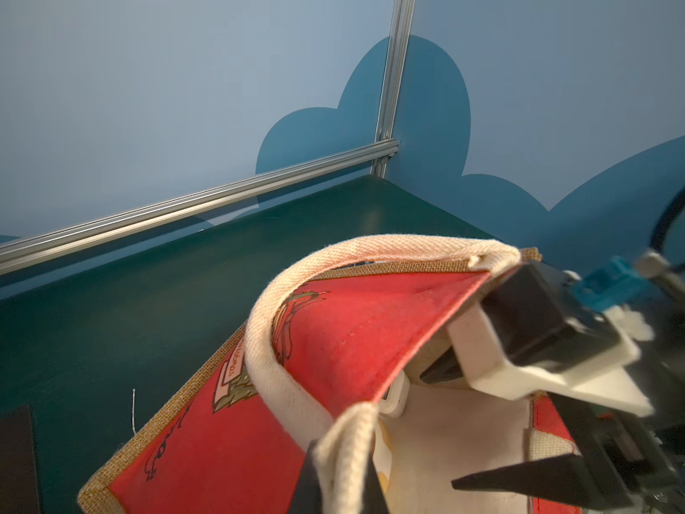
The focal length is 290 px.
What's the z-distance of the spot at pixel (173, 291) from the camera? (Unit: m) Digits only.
0.474
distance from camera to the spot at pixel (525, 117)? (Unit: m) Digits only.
0.640
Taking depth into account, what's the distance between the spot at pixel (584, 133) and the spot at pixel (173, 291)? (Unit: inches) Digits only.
31.8
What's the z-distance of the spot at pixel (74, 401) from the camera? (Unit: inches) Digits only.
13.1
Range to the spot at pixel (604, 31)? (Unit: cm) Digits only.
52.0
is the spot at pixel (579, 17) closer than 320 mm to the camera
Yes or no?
No
